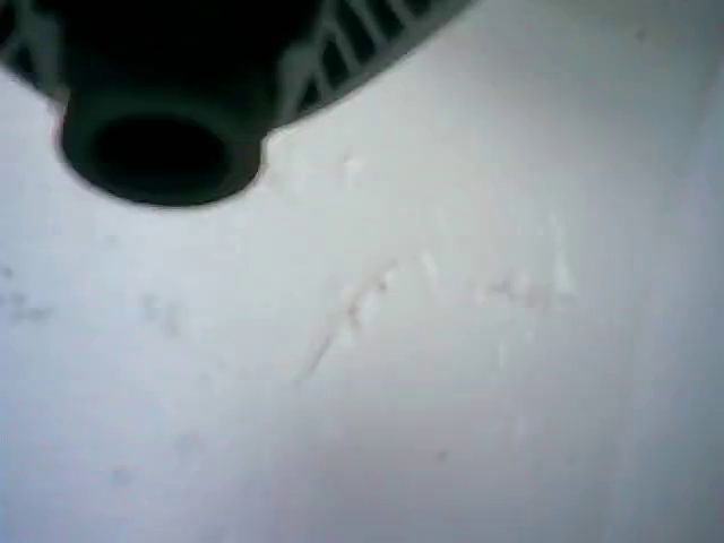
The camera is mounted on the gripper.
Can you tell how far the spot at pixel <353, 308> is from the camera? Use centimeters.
22.7 cm
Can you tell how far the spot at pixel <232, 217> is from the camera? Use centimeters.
21.5 cm
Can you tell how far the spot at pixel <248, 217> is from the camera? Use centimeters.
21.6 cm
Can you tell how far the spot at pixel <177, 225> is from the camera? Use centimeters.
21.3 cm
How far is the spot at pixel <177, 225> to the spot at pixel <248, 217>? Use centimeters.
2.9 cm
